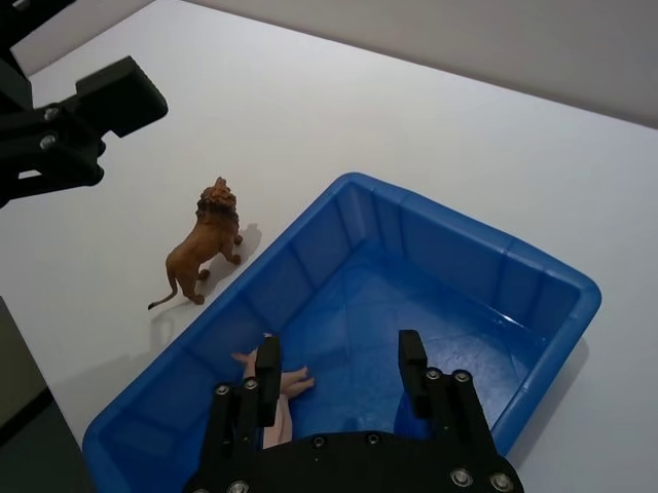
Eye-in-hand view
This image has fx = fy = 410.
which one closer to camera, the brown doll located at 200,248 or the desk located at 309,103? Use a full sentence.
For the brown doll located at 200,248 versus the desk located at 309,103, closer to the camera is the brown doll.
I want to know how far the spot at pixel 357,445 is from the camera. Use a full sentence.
The spot at pixel 357,445 appears at a camera distance of 11.6cm.
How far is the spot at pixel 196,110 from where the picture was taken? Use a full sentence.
By my estimate, the spot at pixel 196,110 is 52.8cm from the camera.
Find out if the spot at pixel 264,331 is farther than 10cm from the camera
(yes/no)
Yes.
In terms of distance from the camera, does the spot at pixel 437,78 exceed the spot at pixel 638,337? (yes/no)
Yes.
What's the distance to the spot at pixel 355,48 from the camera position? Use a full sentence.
The photo places the spot at pixel 355,48 at a depth of 52.0cm.
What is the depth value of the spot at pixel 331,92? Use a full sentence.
The estimated depth of the spot at pixel 331,92 from the camera is 48.0cm.
